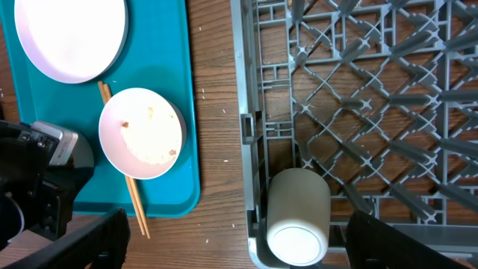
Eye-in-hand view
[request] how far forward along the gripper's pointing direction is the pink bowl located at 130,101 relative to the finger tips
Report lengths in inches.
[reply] 9.6
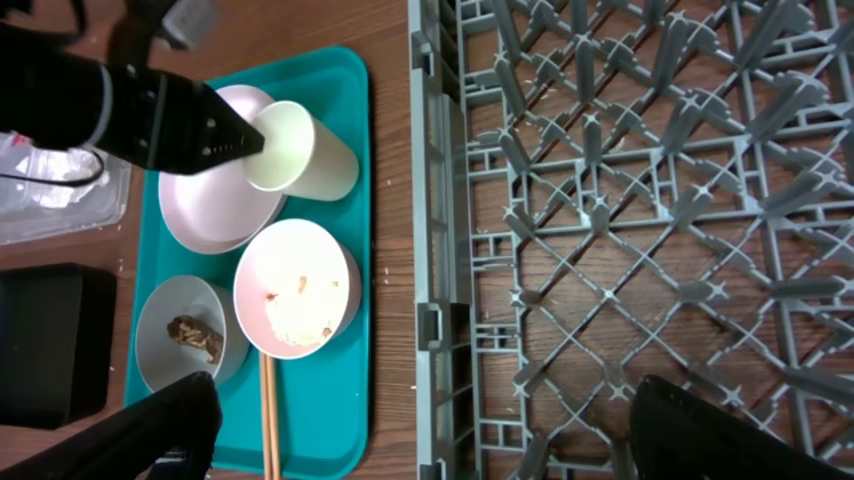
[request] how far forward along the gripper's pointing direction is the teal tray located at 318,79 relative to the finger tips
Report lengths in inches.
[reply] 16.2
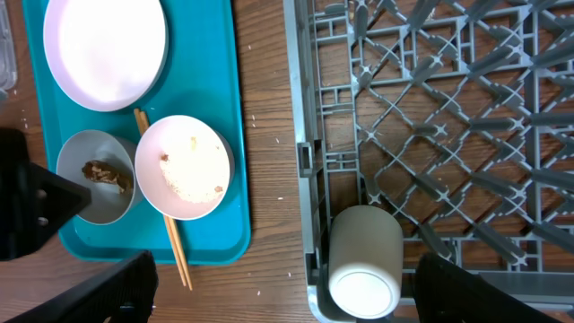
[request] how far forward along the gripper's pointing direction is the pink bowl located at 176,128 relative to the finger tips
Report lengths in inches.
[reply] 10.2
